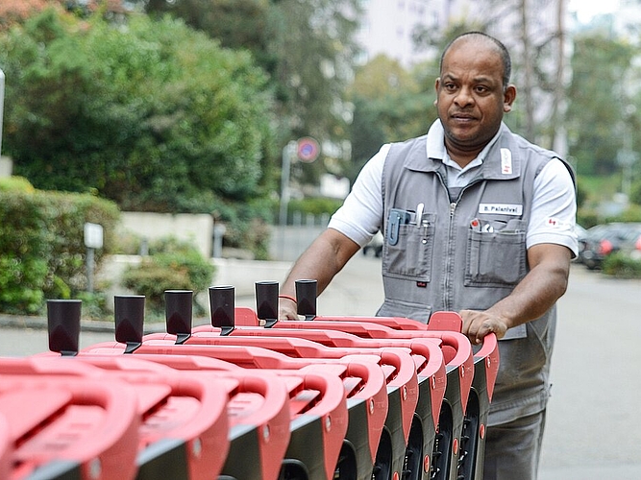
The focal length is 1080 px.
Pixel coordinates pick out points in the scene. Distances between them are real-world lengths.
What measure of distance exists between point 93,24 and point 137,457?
22476 mm

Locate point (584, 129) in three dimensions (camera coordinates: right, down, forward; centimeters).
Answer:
(861, -362, 3528)

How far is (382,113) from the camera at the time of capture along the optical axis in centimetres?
3273

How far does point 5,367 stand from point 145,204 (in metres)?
19.1

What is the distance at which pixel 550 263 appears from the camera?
3587mm

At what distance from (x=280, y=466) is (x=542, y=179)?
2.29 m

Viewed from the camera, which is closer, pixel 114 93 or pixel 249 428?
pixel 249 428

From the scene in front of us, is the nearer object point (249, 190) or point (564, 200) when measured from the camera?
point (564, 200)

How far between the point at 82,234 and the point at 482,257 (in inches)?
369

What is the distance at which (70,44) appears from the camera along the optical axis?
63.3 ft

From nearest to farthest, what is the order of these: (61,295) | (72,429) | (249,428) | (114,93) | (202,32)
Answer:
1. (72,429)
2. (249,428)
3. (61,295)
4. (114,93)
5. (202,32)

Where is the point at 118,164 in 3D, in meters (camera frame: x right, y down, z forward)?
(-3.80, -1.42, 20.34)

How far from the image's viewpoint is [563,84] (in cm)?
2854

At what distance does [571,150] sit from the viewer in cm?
6794

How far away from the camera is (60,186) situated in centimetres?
2023

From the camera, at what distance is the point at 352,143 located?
62.2m

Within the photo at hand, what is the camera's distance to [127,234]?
16957 millimetres

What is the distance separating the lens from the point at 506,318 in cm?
332

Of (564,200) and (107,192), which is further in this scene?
(107,192)

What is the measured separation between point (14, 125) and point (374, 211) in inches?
653

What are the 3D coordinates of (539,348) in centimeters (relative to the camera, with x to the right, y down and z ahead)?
(78, 38, 384)

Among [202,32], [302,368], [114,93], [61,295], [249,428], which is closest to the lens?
[249,428]

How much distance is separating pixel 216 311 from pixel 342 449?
2.41 ft
